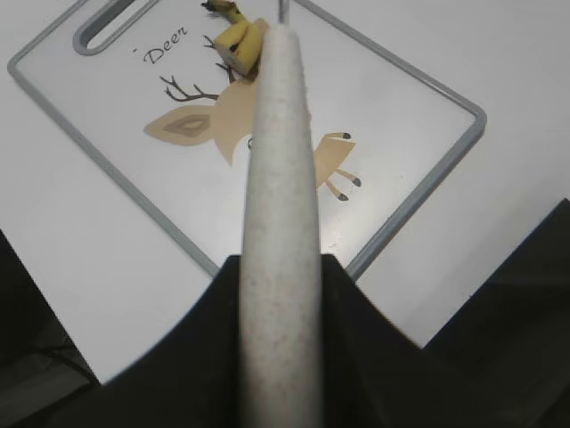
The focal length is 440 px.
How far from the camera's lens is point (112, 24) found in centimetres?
40.8

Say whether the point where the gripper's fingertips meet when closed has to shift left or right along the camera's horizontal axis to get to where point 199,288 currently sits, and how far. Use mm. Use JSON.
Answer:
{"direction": "left", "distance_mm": 61}

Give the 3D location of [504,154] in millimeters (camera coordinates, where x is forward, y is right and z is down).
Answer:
(313, 155, -30)

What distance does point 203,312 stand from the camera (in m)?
0.087

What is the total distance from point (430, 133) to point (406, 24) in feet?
0.340

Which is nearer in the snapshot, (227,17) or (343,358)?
(343,358)

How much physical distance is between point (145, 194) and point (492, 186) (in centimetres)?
25.6

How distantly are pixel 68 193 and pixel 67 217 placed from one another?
20 mm

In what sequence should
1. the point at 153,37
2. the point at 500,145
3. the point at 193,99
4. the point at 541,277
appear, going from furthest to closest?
the point at 153,37 > the point at 193,99 > the point at 500,145 > the point at 541,277

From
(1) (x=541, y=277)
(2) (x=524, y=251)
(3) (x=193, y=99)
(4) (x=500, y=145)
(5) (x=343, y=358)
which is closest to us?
(5) (x=343, y=358)

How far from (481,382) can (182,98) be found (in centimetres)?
29.5

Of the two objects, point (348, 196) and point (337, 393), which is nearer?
point (337, 393)

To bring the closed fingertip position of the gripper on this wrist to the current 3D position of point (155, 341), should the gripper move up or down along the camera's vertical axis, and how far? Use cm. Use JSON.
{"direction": "down", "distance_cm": 7.5}

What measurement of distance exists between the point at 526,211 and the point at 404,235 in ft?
0.268

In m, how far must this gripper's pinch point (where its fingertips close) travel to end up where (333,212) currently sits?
0.194

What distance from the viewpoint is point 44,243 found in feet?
1.135

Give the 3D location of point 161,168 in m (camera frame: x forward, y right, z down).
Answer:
(0.348, -0.099, -0.022)

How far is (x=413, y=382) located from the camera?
0.065 metres

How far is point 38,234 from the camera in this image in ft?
1.148

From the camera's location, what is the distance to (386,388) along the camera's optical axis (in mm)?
63

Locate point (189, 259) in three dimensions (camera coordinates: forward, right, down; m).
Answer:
(0.322, -0.072, 0.045)

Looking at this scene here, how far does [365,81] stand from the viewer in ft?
1.127

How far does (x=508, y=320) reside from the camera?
249 millimetres

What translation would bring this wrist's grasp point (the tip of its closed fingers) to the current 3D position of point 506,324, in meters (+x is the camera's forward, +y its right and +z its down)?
(0.128, 0.126, 0.046)

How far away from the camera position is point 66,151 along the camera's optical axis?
0.371 m

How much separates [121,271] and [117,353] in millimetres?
58

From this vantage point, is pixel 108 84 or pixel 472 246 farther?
pixel 108 84
